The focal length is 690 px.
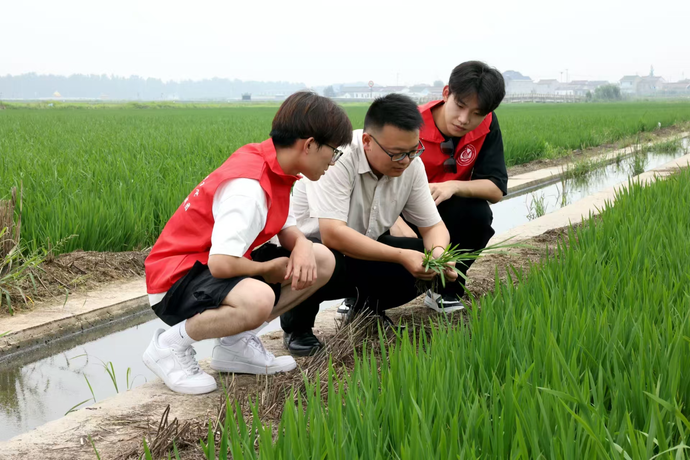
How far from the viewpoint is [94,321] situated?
3.32m

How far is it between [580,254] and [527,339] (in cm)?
113

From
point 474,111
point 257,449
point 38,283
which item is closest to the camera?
point 257,449

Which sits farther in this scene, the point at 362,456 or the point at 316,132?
the point at 316,132

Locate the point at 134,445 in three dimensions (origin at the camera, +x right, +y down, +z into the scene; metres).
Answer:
(-0.60, 0.61, 1.95)

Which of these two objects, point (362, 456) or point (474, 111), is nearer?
point (362, 456)

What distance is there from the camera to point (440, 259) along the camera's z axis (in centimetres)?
260

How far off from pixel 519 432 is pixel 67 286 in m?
2.97

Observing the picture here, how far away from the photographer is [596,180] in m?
8.93

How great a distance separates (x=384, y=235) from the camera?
305cm

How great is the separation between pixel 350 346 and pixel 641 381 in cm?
132

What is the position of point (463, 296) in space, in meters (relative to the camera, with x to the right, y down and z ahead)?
(0.60, 0.33, 3.45)

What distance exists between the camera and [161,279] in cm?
240

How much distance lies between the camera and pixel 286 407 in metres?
1.42

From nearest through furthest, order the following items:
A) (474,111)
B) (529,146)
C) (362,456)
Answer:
1. (362,456)
2. (474,111)
3. (529,146)

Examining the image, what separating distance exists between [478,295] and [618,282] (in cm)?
106

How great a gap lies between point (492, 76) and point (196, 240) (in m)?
1.46

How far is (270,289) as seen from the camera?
2373 mm

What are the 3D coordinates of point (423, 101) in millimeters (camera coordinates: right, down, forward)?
(6851, -11210, 59906)

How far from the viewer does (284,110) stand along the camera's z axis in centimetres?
234

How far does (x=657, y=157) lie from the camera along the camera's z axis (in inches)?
468

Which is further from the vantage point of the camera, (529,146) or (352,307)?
(529,146)

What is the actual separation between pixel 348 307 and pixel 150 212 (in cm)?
192
